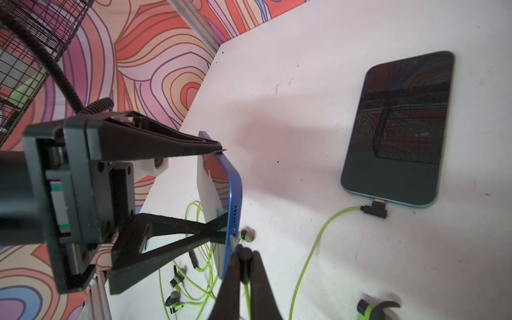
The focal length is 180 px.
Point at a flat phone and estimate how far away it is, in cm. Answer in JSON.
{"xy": [396, 130], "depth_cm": 18.1}
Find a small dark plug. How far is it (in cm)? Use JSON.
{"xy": [244, 252], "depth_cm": 9.0}
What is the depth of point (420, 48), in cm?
20.4
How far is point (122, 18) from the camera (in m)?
0.458
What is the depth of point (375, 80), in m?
0.214
